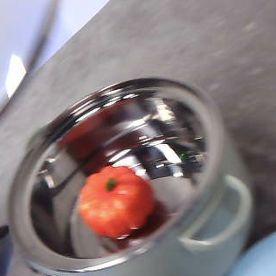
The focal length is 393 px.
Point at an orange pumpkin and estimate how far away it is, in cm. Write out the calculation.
Pixel: (116, 201)
Edges: (85, 179), (144, 225)
Apparent size = sqrt((144 - 85)^2 + (225 - 179)^2) = 75 px
True size: about 8.0 cm
Depth = focal length * true size / apparent size = 393 * 8.0 / 75 = 41.9 cm
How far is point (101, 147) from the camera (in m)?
0.480
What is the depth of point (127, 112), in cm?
44.9
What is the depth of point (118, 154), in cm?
48.7
